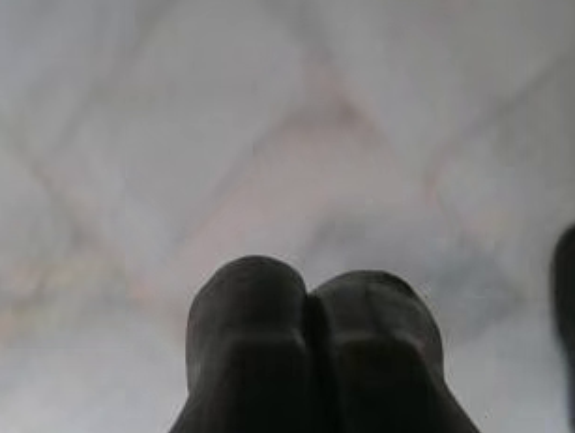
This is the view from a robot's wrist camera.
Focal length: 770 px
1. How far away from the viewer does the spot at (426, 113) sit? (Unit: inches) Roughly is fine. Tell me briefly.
The spot at (426, 113) appears at a camera distance of 26 in.
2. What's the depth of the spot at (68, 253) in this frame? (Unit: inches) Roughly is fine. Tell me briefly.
In this image, the depth of the spot at (68, 253) is roughly 27 in.
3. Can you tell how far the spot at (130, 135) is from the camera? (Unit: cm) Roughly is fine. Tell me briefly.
The camera is separated from the spot at (130, 135) by 69 cm.
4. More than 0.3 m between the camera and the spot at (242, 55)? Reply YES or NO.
YES
